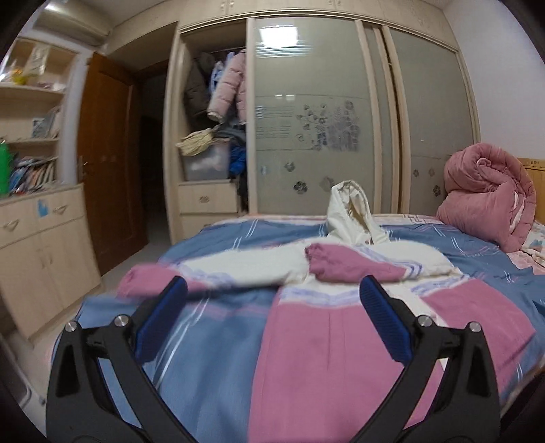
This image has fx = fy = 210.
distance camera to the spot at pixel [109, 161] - 1441 mm.
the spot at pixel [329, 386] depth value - 177 mm.
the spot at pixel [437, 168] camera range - 1100 mm.
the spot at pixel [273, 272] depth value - 429 mm.
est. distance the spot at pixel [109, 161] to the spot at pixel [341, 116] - 1948 mm.
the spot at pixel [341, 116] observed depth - 1109 mm.
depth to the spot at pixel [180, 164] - 1348 mm.
